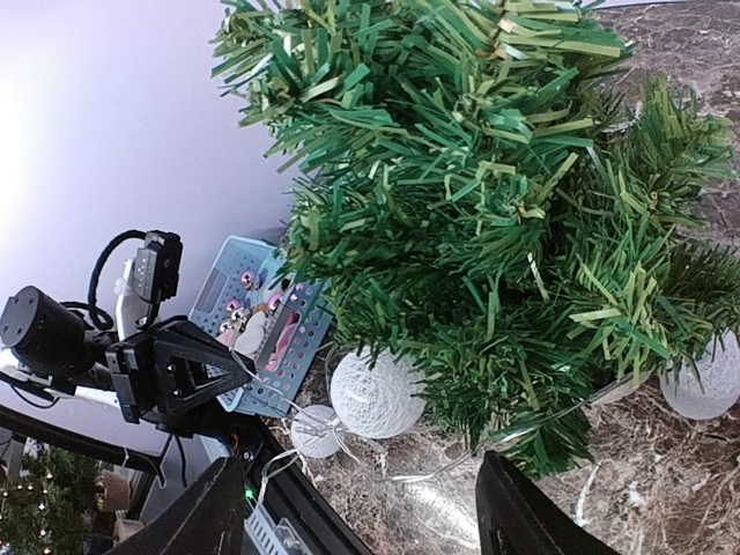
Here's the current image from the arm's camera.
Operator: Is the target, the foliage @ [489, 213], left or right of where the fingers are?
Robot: Right for the foliage @ [489, 213].
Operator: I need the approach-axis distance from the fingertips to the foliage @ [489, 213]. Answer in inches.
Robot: About 1.0 inches, forward only.
